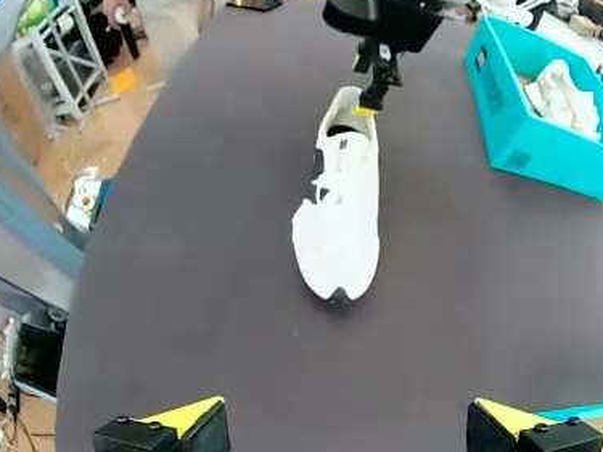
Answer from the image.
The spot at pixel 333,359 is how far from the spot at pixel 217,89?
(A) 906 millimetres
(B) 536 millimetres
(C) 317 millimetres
B
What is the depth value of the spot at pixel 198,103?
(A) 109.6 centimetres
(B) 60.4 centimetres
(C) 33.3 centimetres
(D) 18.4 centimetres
B
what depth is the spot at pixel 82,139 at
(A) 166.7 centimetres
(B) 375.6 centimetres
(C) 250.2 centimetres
A
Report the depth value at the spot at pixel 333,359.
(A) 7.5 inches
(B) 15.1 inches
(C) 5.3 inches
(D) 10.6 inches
B
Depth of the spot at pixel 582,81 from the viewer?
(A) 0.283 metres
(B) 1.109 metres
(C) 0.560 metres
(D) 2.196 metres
C
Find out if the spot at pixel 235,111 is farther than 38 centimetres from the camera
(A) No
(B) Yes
B
